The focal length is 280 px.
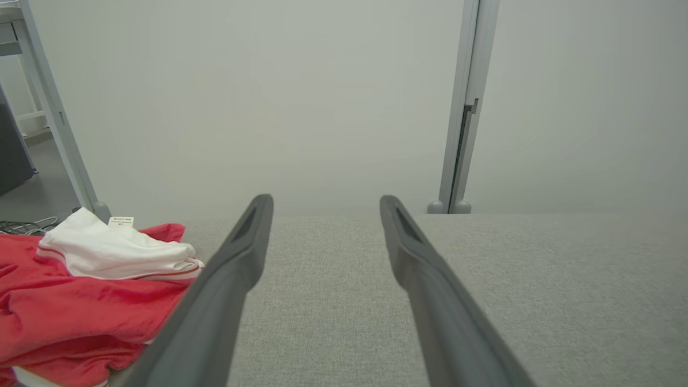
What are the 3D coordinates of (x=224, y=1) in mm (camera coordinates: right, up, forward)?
(-249, 401, 558)

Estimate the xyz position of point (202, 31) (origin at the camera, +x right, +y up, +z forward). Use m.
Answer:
(-0.308, 0.352, 0.584)

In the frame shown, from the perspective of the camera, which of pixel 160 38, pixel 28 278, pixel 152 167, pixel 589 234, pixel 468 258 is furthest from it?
pixel 152 167

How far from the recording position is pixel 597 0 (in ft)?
1.764

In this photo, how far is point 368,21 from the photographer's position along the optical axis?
57.1 cm

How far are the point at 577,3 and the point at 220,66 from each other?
76.0 cm

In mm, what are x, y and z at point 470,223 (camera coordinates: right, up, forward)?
(190, -46, 428)

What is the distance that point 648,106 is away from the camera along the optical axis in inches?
24.49

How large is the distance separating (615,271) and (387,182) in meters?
0.472

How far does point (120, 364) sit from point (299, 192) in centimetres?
55.3

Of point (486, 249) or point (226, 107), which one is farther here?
point (226, 107)

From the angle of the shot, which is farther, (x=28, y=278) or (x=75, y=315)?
(x=28, y=278)

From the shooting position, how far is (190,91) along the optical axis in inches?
25.21

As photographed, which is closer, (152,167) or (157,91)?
(157,91)

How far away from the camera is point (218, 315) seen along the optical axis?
6.3cm

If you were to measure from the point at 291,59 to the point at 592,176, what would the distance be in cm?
78.7

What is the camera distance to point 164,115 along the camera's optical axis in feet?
2.189

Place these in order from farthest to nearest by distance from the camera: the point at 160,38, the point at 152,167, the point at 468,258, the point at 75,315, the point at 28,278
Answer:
the point at 152,167, the point at 160,38, the point at 468,258, the point at 28,278, the point at 75,315

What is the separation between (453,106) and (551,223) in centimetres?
33.4

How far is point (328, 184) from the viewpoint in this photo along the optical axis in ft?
2.421

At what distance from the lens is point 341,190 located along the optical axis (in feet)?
2.443

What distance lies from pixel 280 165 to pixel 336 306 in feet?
1.633

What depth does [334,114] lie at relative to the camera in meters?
0.657
